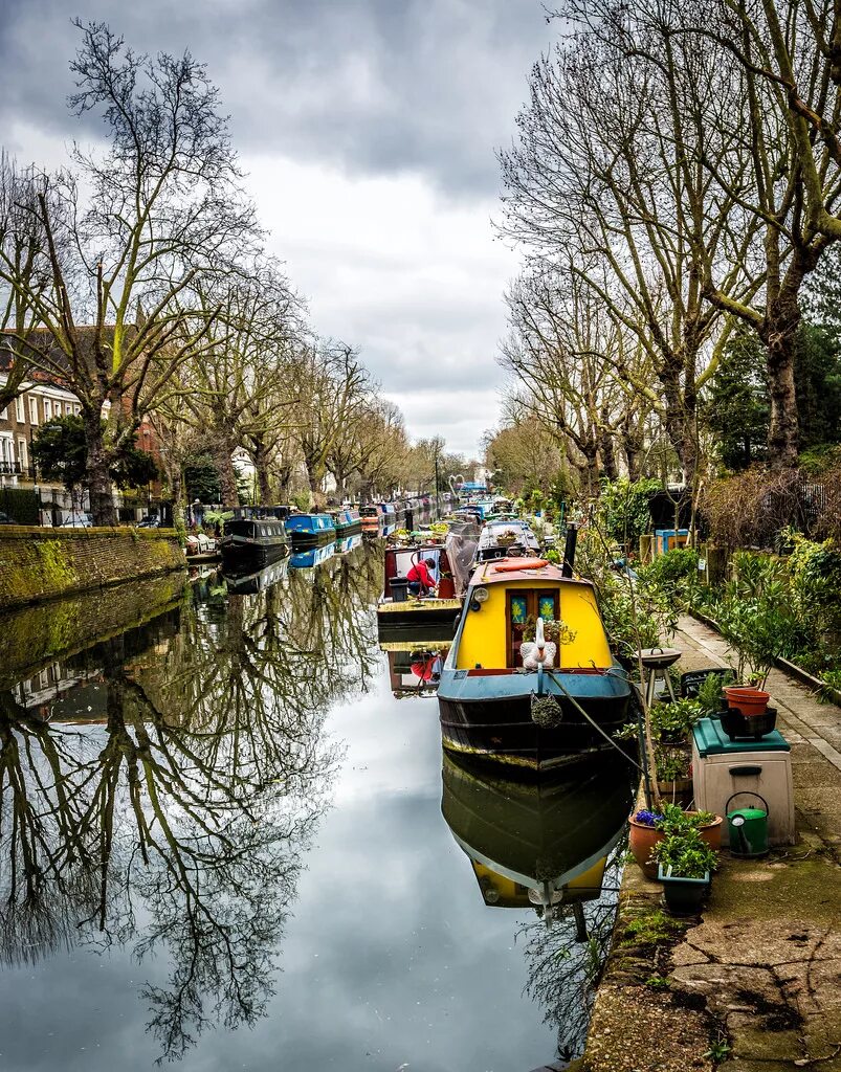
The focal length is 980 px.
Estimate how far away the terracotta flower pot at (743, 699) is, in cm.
736.3
